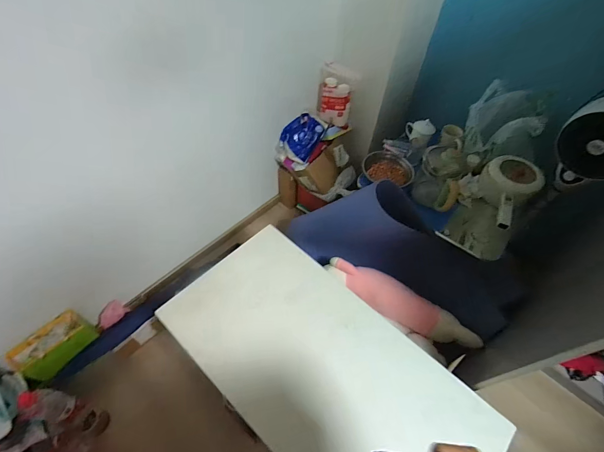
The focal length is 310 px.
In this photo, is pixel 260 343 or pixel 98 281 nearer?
pixel 260 343

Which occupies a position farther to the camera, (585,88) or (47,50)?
(47,50)

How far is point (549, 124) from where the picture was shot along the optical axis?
1.08 metres

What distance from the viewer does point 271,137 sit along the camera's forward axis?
171.3cm

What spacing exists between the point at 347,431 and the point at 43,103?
5.427 ft

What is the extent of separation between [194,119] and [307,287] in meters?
1.14

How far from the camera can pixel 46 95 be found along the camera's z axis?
1343 mm

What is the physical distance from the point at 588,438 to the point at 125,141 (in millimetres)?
2452

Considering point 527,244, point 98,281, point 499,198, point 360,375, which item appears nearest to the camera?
point 360,375

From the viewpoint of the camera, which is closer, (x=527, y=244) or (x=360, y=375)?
(x=360, y=375)

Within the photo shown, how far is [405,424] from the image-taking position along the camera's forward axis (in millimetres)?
884

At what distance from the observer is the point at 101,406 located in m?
1.17

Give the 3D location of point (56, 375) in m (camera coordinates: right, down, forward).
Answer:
(-0.867, 0.531, 1.117)

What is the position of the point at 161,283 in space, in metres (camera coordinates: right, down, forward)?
(-0.610, 0.254, 1.378)

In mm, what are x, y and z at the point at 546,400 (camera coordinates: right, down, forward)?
(1062, 762, 1317)

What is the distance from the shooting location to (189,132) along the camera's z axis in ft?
5.57

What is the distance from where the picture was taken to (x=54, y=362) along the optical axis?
1097 millimetres

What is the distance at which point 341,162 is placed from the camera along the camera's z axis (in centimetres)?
158.0

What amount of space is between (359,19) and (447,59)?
1.276 ft

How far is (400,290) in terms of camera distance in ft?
4.11

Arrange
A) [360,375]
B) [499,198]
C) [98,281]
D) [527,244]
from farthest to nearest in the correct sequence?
1. [98,281]
2. [527,244]
3. [499,198]
4. [360,375]

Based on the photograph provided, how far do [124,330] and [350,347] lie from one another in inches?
35.87

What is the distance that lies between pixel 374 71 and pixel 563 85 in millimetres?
663
